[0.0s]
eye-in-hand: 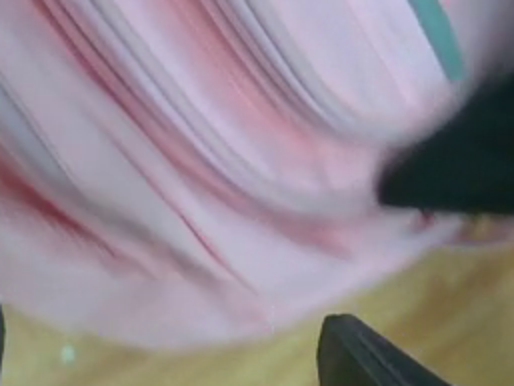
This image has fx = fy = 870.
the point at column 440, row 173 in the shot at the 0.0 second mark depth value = 11.3in.
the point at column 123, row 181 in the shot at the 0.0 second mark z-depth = 9.4in.
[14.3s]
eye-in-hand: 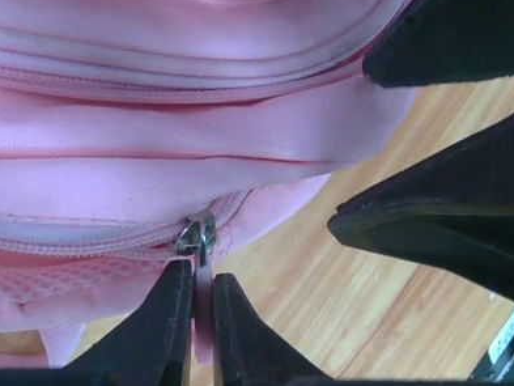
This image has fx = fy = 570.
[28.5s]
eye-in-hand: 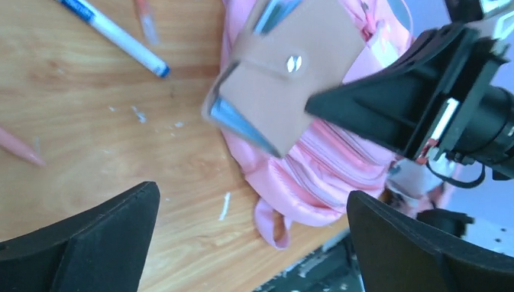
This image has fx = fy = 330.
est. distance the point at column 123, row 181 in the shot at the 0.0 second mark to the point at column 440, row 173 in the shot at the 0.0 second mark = 4.3in.
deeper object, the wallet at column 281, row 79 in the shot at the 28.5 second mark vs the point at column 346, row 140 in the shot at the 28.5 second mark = The point at column 346, row 140 in the shot at the 28.5 second mark.
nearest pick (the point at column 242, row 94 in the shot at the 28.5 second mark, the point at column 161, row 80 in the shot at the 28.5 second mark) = The point at column 242, row 94 in the shot at the 28.5 second mark.
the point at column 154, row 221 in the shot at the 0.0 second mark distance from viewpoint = 9.7in.
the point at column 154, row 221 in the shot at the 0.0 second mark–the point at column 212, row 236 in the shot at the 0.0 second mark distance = 0.7in.
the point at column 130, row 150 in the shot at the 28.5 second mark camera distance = 12.2in.
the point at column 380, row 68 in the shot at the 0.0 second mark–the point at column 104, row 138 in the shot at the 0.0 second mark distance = 3.4in.
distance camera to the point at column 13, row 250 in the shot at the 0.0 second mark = 9.5in.
